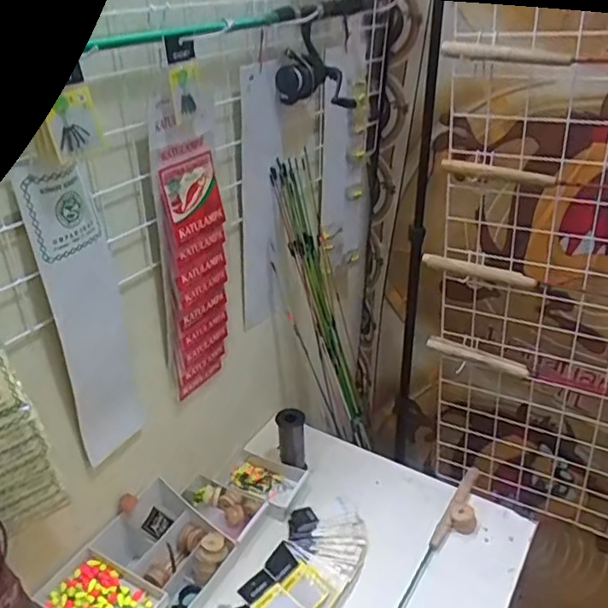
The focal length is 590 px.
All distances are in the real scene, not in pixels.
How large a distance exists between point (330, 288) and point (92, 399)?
478 mm

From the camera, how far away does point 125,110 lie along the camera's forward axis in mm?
674

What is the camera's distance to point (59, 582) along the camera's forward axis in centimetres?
75.8

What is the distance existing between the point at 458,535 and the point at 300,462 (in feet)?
0.899

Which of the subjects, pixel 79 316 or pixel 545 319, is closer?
pixel 79 316

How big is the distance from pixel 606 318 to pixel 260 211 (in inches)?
24.17

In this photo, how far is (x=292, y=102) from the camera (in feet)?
2.902

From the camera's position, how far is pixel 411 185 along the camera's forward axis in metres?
1.080

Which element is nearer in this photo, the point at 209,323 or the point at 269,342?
the point at 209,323

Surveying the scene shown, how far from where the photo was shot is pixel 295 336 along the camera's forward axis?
1036 mm

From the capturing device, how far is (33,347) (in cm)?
65.2

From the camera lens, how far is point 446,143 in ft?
3.302

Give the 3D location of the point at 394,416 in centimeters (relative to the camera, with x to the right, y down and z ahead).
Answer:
(20.7, 25.5, 134.8)

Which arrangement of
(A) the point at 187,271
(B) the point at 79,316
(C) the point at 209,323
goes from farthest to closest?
1. (C) the point at 209,323
2. (A) the point at 187,271
3. (B) the point at 79,316

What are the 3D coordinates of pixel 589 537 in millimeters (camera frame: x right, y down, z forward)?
(567, 464, 1177)

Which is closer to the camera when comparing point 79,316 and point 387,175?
point 79,316

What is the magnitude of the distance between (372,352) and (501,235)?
447mm

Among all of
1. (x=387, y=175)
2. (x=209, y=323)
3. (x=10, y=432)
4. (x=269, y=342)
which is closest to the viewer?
(x=10, y=432)

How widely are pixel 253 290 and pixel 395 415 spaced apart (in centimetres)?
54.7

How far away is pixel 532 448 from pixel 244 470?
577mm

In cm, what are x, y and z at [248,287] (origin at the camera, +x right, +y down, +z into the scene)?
(-8.9, -2.7, 95.8)

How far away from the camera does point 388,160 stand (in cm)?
116.8

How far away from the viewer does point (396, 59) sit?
1.082 meters
